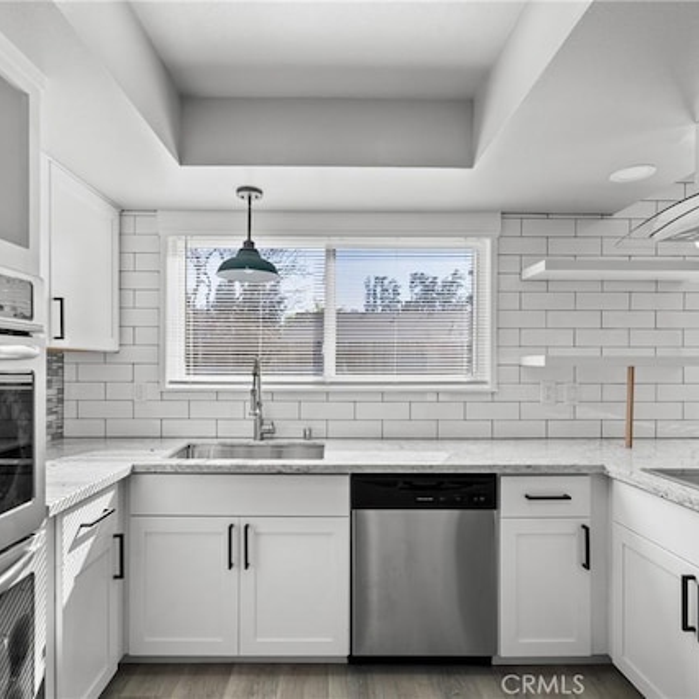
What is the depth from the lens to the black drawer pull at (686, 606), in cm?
182.6
